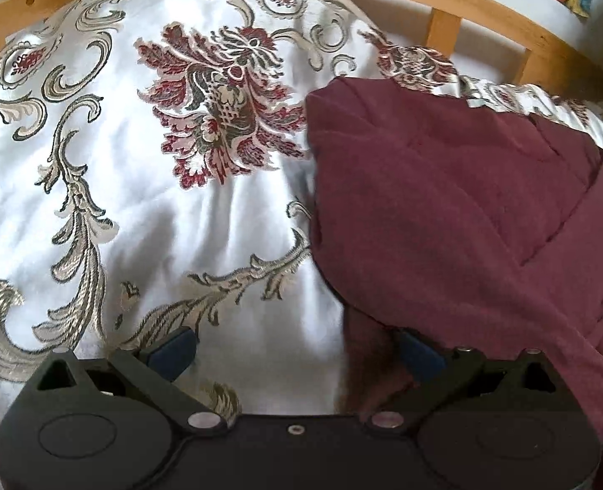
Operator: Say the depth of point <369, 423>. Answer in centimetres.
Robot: Around 5.8 cm
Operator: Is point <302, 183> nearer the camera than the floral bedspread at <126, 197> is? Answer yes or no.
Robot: No
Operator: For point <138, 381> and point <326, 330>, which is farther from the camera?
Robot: Point <326, 330>
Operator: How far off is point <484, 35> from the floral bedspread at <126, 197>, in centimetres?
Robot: Around 54.6 cm
